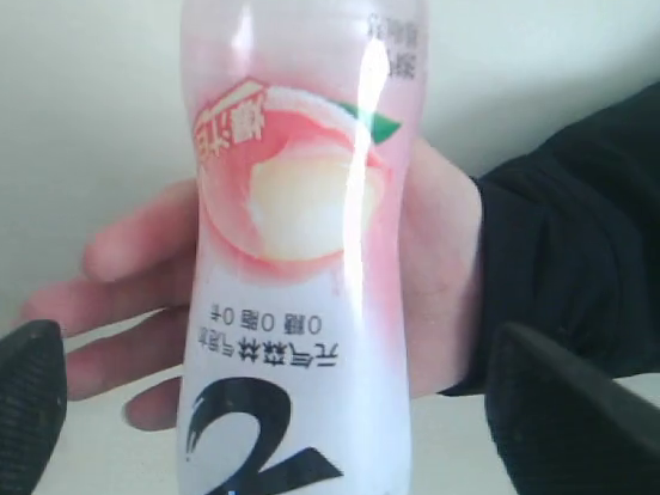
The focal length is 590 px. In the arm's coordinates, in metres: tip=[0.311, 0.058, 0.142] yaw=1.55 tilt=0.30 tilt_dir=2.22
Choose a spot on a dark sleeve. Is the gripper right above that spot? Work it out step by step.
Dark sleeve: at (576, 248)
Where the gripper would land: (282, 367)
Offset right in the image ≈ 0.111 m
Offset up in the image ≈ 0.009 m
Image right, in the arm's axes = (cos(yaw), sin(yaw)) = (cos(1.55), sin(1.55)) = (0.021, 1.000)
Image up, in the arm's axes = (-sin(yaw), cos(yaw)) = (-1.000, 0.021)
Move = offset right × image right + offset up × image up = 0.111 × (0.021, 1.000) + 0.009 × (-1.000, 0.021) = (-0.007, 0.111) m
New position = tip + move = (0.311, 0.058) + (-0.007, 0.111) = (0.304, 0.169) m
Distance to move = √((-0.007)² + 0.111²) = 0.111 m
Lined up (within 0.02 m)? 0.111 ≥ 0.02, so no
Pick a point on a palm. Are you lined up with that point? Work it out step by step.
Palm: at (135, 261)
Where the gripper would land: (282, 367)
Offset right in the image ≈ -0.028 m
Offset up in the image ≈ 0.008 m
Image right, in the arm's axes = (cos(yaw), sin(yaw)) = (cos(1.55), sin(1.55)) = (0.021, 1.000)
Image up, in the arm's axes = (-sin(yaw), cos(yaw)) = (-1.000, 0.021)
Move = offset right × image right + offset up × image up = -0.028 × (0.021, 1.000) + 0.008 × (-1.000, 0.021) = (-0.009, -0.028) m
New position = tip + move = (0.311, 0.058) + (-0.009, -0.028) = (0.302, 0.030) m
Distance to move = √((-0.009)² + (-0.028)²) = 0.029 m
Lined up (within 0.02 m)? 0.029 ≥ 0.02, so no
